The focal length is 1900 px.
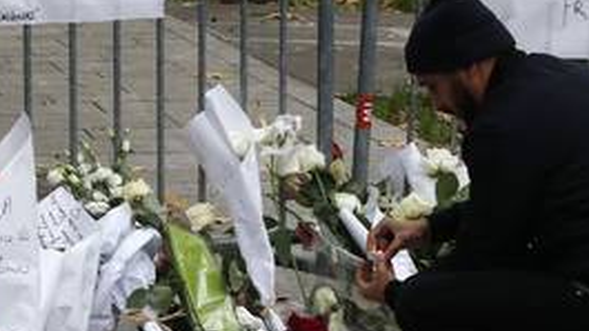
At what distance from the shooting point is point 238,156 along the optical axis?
558 centimetres

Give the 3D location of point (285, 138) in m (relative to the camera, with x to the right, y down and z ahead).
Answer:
(-0.03, -0.08, 5.82)

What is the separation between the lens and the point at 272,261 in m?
5.68

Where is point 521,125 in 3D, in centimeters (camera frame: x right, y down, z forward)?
(56, -10, 480)

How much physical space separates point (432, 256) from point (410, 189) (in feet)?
0.86

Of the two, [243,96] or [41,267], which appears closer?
[41,267]

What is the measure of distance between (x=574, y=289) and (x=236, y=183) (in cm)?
120

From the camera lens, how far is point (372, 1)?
6365 mm

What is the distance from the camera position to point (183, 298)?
5.45 meters

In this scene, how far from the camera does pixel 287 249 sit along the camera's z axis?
588 cm

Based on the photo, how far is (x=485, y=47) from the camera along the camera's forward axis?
16.1 ft

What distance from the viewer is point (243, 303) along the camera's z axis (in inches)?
228

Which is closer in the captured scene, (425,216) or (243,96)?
(425,216)

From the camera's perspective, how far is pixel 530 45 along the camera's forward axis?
6257mm

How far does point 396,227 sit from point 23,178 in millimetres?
1062

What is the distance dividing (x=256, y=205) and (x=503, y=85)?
0.98m

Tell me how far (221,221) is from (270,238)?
1.38 ft

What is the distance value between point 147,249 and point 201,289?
0.89 ft

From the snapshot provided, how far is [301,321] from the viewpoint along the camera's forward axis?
5584 millimetres

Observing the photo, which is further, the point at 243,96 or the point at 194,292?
the point at 243,96

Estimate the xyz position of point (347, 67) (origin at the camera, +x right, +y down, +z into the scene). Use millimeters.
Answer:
(348, -641, 12539)
